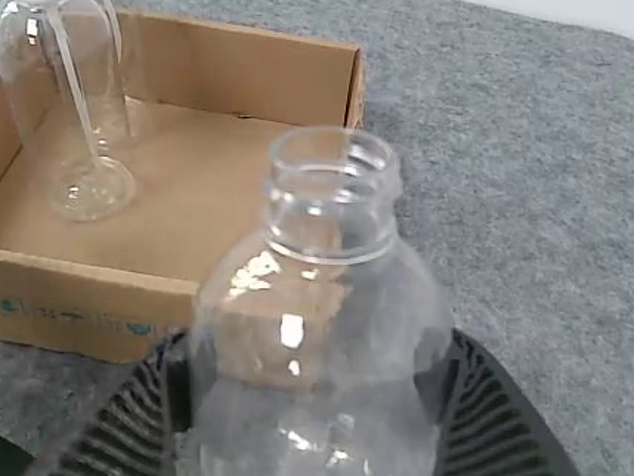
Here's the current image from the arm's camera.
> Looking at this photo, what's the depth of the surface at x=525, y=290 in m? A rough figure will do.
roughly 0.30 m
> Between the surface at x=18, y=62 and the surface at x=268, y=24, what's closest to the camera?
the surface at x=18, y=62
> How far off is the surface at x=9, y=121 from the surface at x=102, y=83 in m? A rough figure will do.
roughly 0.08 m
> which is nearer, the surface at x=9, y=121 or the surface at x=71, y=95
the surface at x=71, y=95
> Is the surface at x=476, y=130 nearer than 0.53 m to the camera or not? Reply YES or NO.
YES
